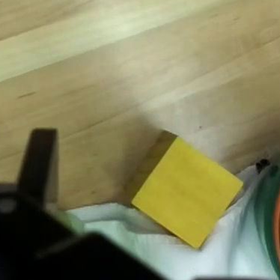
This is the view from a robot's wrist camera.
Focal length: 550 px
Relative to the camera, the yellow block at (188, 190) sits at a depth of 34.5 centimeters.
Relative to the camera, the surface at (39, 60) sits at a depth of 38.0 centimeters.
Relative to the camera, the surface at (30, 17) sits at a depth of 37.8 centimeters.
